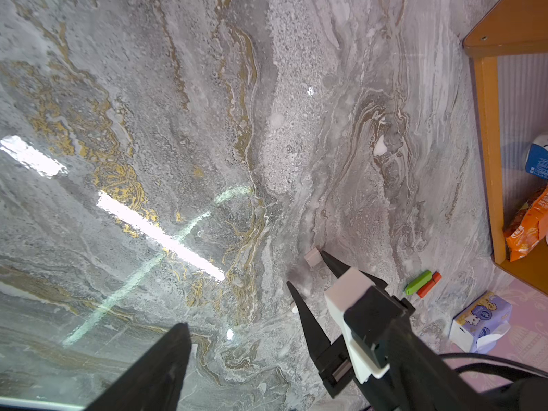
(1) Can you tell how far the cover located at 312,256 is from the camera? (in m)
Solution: 0.273 m
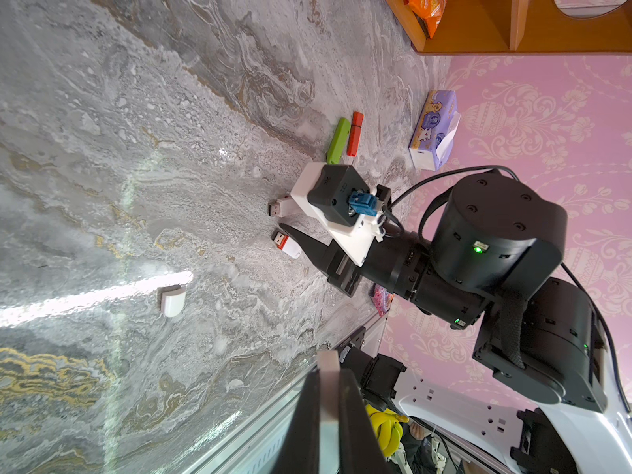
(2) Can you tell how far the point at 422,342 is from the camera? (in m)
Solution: 0.809 m
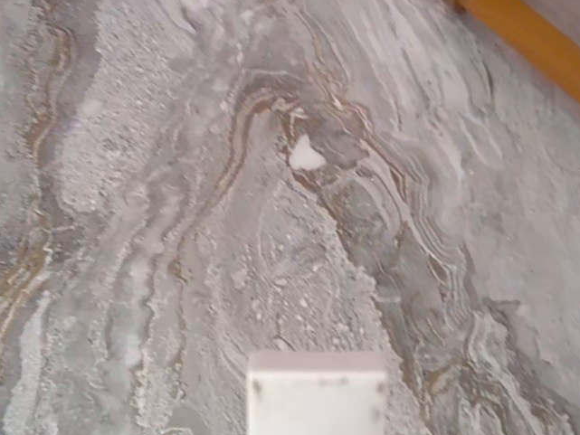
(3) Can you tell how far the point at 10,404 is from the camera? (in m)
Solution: 0.280 m
